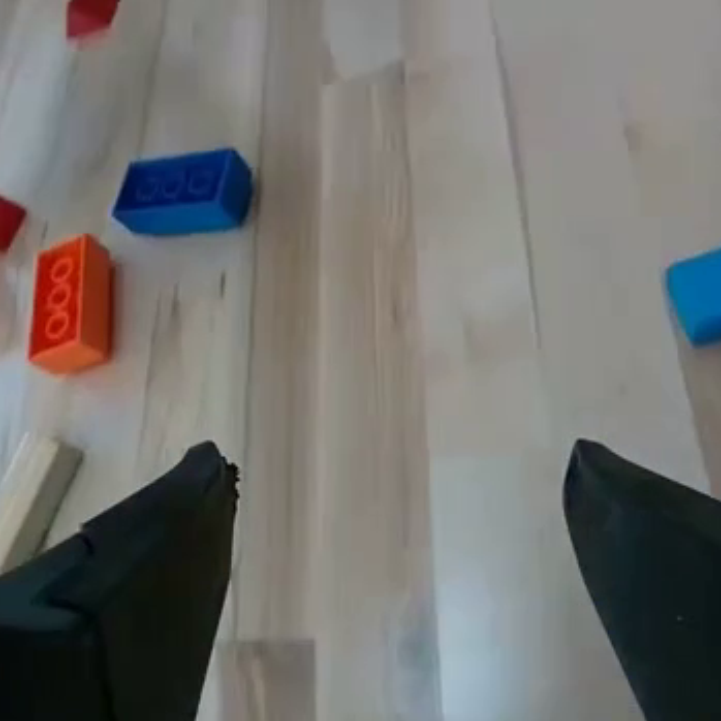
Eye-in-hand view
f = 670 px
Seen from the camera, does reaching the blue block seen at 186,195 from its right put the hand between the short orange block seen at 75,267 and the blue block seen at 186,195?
No
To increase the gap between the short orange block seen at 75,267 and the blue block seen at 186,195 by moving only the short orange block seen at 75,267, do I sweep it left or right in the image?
Left
